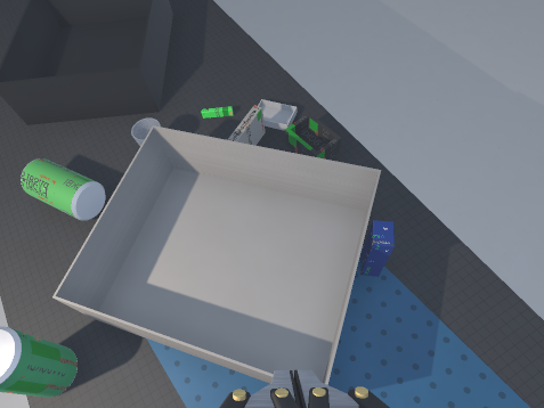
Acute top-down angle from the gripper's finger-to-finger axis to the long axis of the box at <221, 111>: 1 degree
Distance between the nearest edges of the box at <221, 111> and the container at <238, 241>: 0.12 m
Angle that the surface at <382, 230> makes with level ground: 0 degrees
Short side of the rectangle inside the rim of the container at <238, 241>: 0.27 m
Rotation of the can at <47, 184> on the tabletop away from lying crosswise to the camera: 27 degrees
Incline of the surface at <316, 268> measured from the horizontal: 0 degrees
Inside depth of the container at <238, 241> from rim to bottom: 0.10 m
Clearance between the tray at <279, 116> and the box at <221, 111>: 0.04 m
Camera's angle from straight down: 32 degrees
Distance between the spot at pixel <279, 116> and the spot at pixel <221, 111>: 0.10 m
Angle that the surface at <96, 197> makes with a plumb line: 0 degrees
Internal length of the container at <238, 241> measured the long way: 0.32 m
